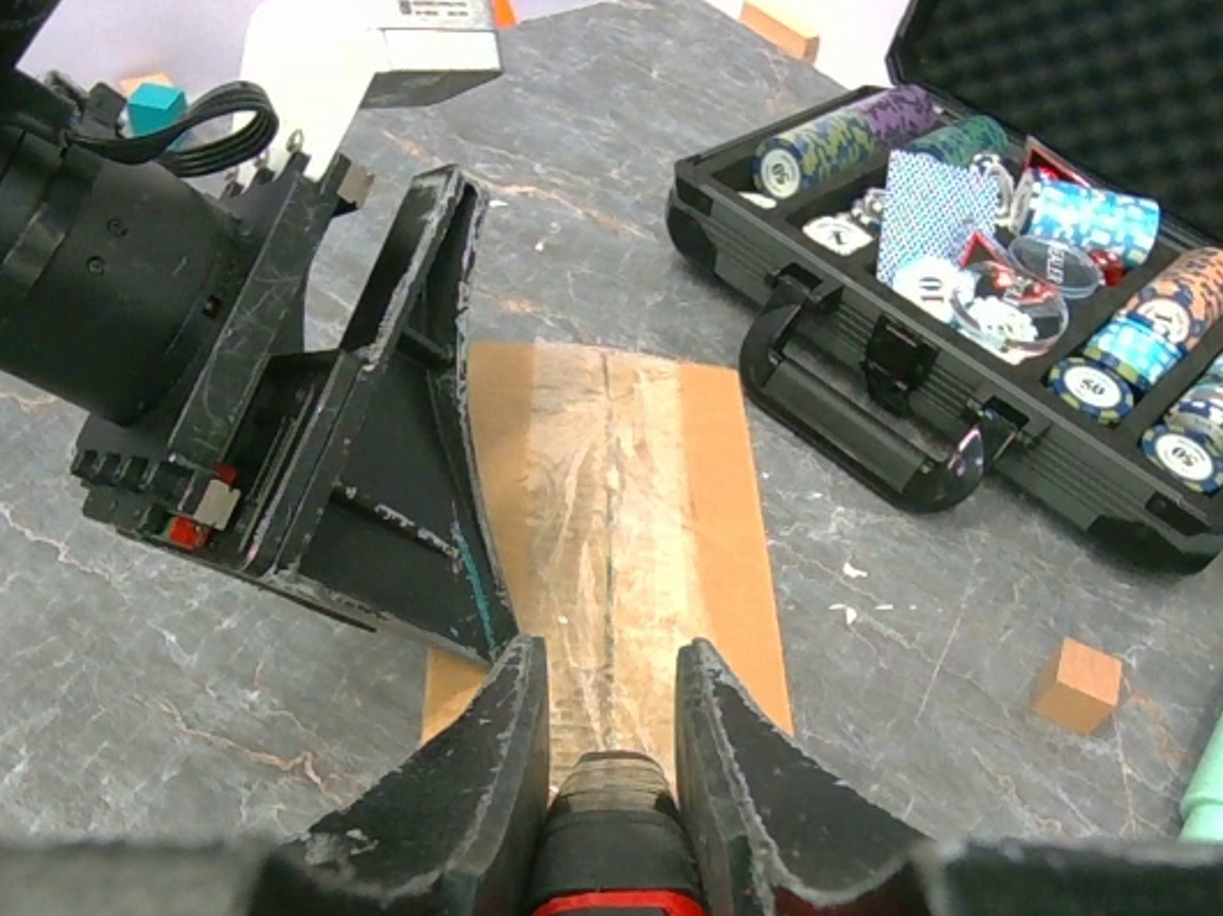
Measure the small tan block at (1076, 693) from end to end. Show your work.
Actual size ≈ 3.4 cm
Edges: (1061, 725), (1098, 650)
Size in the image = √((1098 − 1061)² + (725 − 650)²) = 84 px
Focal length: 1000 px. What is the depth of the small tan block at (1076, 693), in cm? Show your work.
Distance from the camera = focal length × actual size ÷ size in the image = 1000 × 3.4 ÷ 84 = 40.5 cm
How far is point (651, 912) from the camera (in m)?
0.085
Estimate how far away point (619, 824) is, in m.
0.103
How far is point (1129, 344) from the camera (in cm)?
48.9
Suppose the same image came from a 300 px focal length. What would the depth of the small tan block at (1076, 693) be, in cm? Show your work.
Distance from the camera = focal length × actual size ÷ size in the image = 300 × 3.4 ÷ 84 = 12.1 cm
